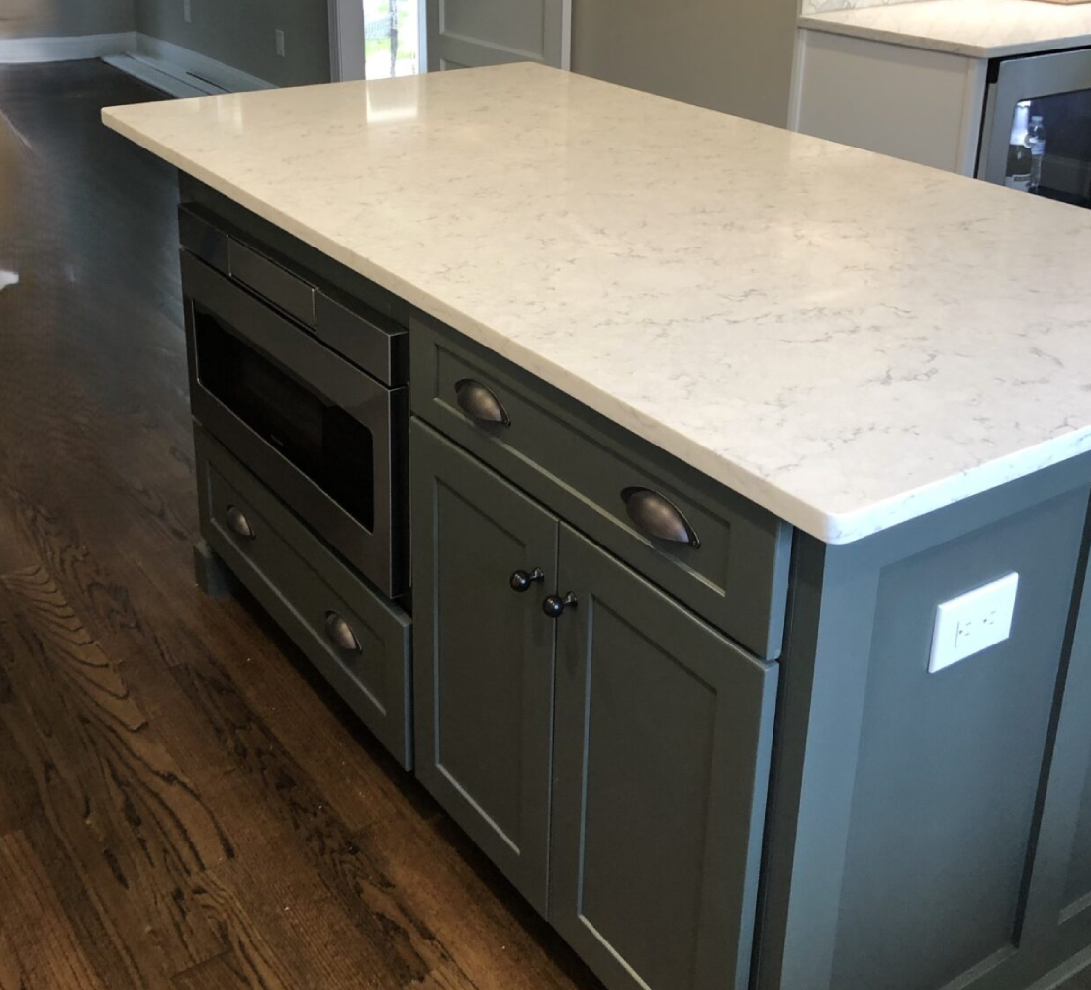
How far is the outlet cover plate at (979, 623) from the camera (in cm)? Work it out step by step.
Opposite edges: (1016, 573), (929, 673)
Actual span ≈ 13.5 cm
Span in the image = sqrt((1016 - 929)^2 + (673 - 573)^2) = 133 px
Focal length ≈ 1300 px
Distance from the camera = focal length * actual span / span in the image = 1300 * 13.5 / 133 = 132.0 cm
